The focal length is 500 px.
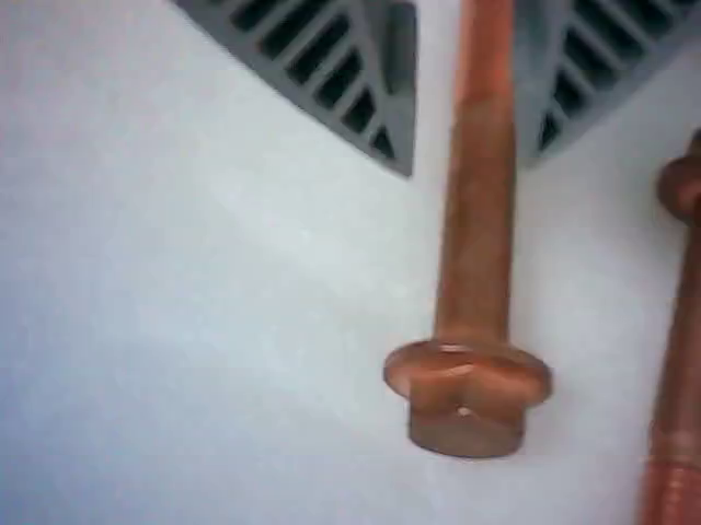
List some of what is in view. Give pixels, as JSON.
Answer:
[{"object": "bolt", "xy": [475, 328]}]

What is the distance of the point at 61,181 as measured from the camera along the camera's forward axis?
0.152 metres

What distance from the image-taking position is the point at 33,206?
15.6cm

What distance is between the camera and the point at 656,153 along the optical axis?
14.0 centimetres

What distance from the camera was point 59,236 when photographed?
160 mm

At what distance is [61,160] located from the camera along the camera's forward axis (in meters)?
0.150
